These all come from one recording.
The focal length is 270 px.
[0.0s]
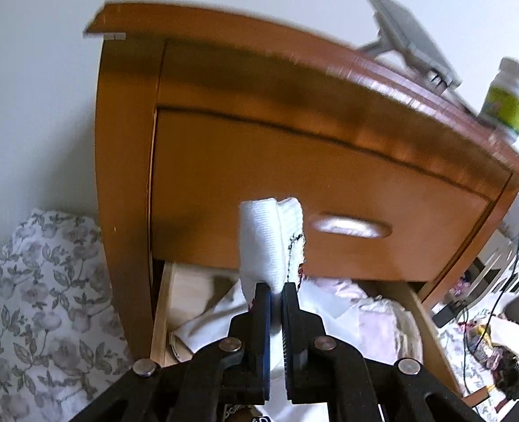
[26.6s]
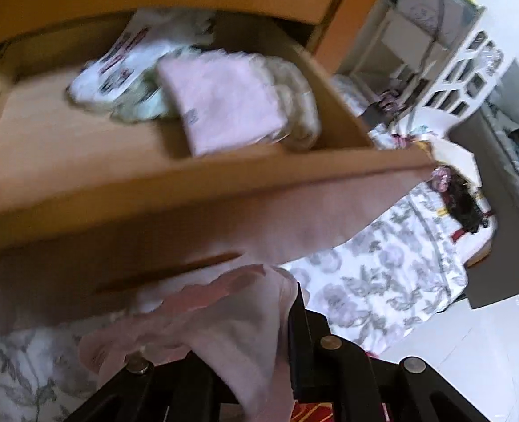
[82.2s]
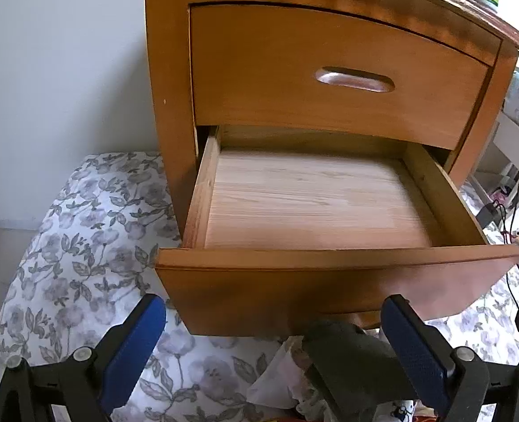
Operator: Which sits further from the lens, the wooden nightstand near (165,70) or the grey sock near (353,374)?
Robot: Comparing how far the grey sock near (353,374) and the wooden nightstand near (165,70) are from the camera, the farther is the wooden nightstand.
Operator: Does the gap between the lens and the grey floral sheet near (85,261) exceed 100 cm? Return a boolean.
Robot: False
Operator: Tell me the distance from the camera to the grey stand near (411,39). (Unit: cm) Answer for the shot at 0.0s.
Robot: Seen from the camera, the grey stand near (411,39) lies at a depth of 18.0 cm.
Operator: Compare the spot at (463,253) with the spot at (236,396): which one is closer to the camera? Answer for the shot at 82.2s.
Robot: Between the spot at (463,253) and the spot at (236,396), the lens is nearest to the spot at (463,253).
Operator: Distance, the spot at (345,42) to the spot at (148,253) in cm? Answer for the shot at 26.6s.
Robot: The distance of the spot at (345,42) from the spot at (148,253) is about 29.9 cm.
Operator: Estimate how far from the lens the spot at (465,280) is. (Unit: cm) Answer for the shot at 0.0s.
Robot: From the lens, the spot at (465,280) is about 83.9 cm away.
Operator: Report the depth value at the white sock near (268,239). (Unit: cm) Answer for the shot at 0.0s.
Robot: The camera is separated from the white sock near (268,239) by 11.9 cm.
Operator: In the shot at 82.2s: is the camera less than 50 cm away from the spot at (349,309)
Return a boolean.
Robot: True
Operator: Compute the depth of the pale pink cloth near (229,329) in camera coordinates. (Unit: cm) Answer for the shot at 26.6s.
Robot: Looking through the camera, the pale pink cloth near (229,329) is about 8.3 cm away.
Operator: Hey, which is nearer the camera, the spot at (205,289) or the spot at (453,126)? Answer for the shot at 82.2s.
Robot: Of the spot at (205,289) and the spot at (453,126), nearest the camera position is the spot at (205,289).
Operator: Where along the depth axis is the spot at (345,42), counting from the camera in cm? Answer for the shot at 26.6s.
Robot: In camera coordinates, the spot at (345,42) has a depth of 26.2 cm.
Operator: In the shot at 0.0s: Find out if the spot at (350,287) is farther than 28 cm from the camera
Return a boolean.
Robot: True
